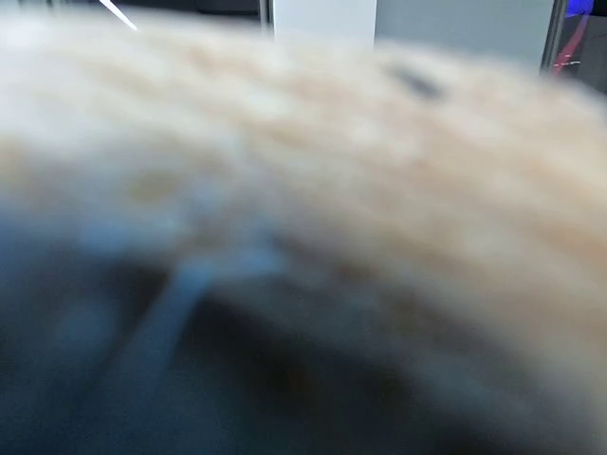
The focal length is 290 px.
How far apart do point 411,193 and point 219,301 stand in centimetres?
7.9

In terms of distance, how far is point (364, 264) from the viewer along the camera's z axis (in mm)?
79

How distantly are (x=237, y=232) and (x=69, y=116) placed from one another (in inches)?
3.56

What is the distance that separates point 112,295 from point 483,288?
0.084 meters

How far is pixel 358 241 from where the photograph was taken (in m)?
0.086

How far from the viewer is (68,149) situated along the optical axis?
95 mm

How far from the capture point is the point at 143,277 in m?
0.063

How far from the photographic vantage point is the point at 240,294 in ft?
0.209

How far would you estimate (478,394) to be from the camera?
0.162ft

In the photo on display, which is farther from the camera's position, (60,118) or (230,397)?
(60,118)

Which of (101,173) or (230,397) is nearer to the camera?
(230,397)

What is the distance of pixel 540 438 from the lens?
0.064 m

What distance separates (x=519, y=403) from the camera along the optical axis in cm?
4.9

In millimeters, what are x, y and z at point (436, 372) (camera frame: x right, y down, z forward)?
(26, 24, 55)

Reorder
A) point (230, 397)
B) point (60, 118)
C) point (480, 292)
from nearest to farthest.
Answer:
1. point (230, 397)
2. point (480, 292)
3. point (60, 118)

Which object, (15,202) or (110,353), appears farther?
(15,202)

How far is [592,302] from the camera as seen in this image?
7.4 centimetres

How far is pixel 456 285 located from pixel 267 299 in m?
0.045

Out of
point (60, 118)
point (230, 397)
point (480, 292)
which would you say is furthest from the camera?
point (60, 118)

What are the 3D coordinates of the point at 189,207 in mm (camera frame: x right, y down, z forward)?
(-32, -11, 84)

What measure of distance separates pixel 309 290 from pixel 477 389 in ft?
0.120

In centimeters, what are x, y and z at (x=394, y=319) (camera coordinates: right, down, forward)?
(2.2, 1.8, 6.6)
